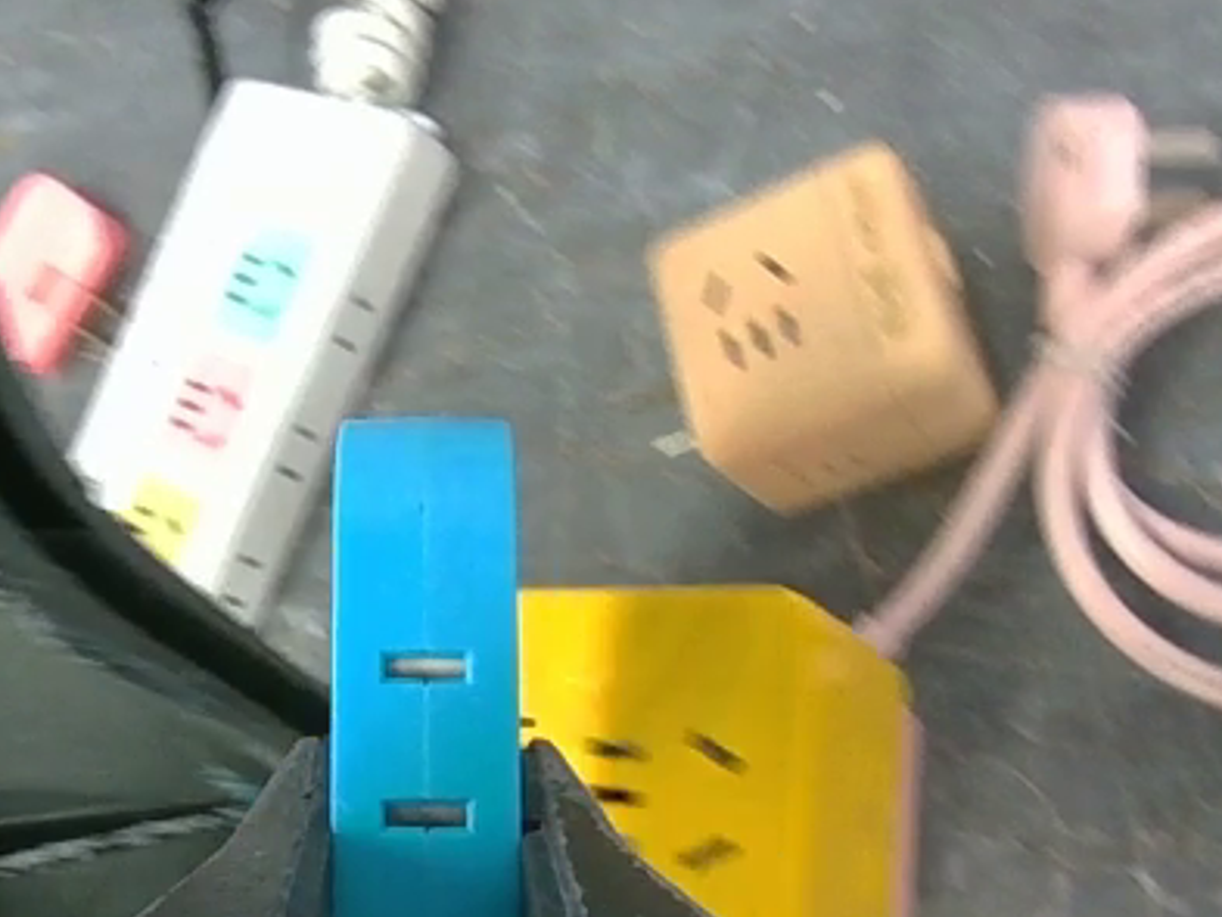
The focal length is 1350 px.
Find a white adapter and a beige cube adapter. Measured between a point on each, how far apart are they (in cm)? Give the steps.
White adapter: pixel (293, 244), depth ≈ 40.0 cm
Beige cube adapter: pixel (834, 377), depth ≈ 27.5 cm
Offset across the image ≈ 14.0 cm
Depth offset = 40.0 - 27.5 = 12.5 cm
Total distance = √(offset across the image² + depth offset²) = √(14.0² + 12.5²) = 18.8 cm
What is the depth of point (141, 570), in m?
0.205
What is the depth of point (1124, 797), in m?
0.284
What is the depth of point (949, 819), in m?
0.301
